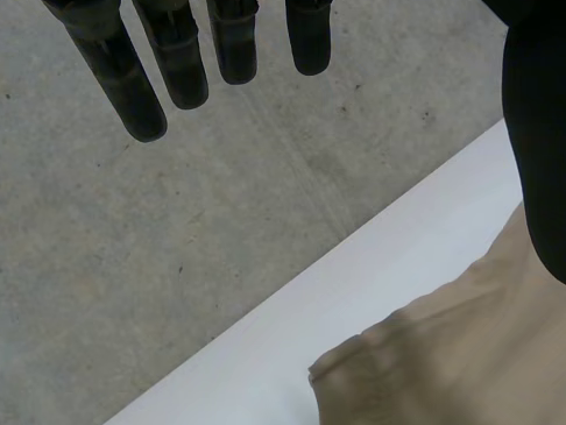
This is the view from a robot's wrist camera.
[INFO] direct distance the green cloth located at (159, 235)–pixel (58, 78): Green cloth not visible.
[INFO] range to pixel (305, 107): 632 mm.
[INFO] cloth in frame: Yes.
